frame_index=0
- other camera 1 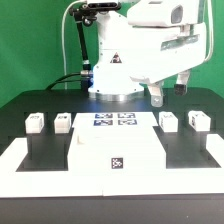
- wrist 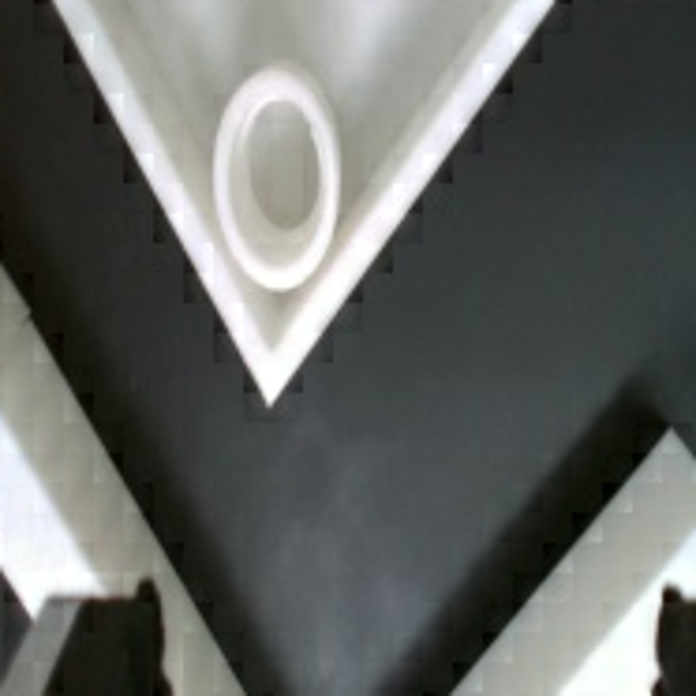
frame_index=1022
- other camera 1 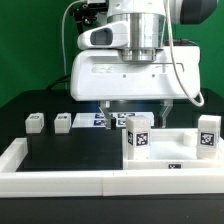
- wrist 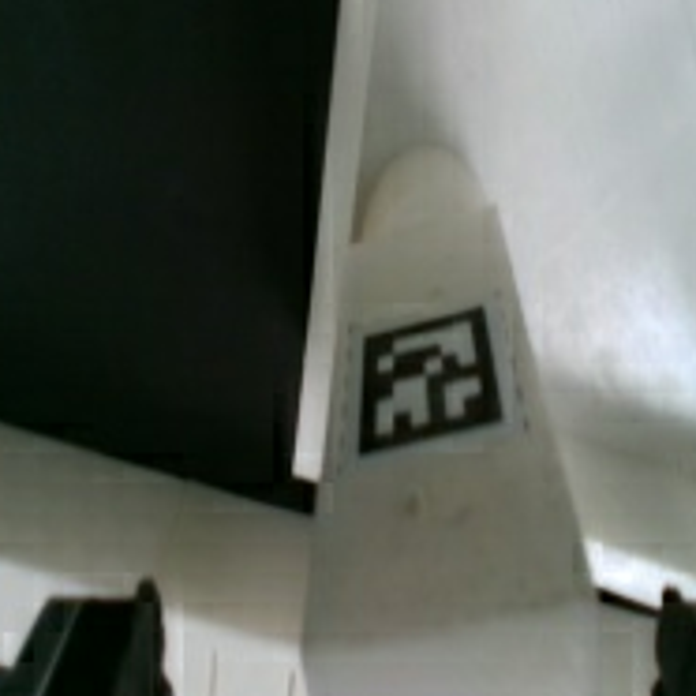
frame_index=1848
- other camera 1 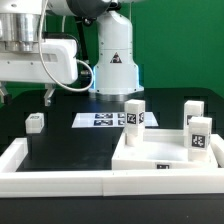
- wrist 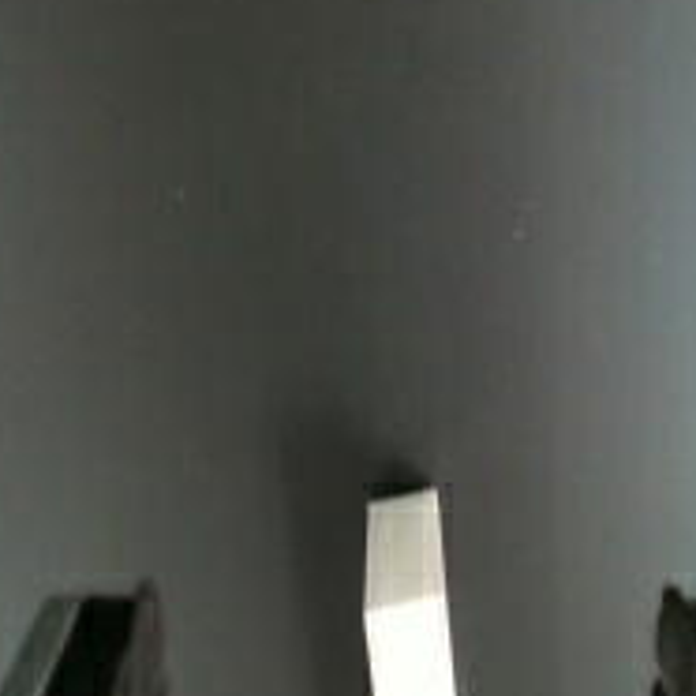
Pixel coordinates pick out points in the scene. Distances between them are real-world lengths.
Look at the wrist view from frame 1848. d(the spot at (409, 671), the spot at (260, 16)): 10 cm
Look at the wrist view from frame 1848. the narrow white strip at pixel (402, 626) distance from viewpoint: 15 cm
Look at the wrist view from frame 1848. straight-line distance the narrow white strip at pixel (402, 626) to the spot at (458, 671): 5 cm
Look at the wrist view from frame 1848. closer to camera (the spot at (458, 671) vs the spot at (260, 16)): The spot at (260, 16)
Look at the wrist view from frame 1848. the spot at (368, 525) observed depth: 18 cm
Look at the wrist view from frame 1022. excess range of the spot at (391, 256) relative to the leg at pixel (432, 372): 3 cm
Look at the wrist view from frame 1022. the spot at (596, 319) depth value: 15 cm
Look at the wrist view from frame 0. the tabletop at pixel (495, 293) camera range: 19 cm
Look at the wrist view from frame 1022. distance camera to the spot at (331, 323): 13 cm
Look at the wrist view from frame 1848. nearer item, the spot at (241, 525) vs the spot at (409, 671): The spot at (409, 671)
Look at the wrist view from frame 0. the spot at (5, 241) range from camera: 19 cm
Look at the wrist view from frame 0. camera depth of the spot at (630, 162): 18 cm
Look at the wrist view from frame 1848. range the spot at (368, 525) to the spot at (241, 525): 4 cm
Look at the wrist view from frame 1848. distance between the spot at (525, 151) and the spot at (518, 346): 3 cm
